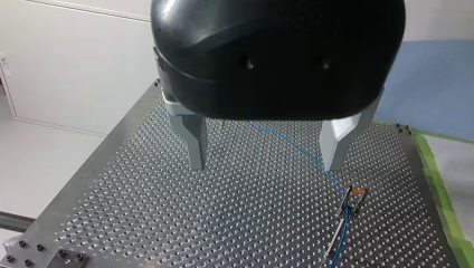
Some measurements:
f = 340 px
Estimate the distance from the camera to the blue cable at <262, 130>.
roughly 94.6 cm
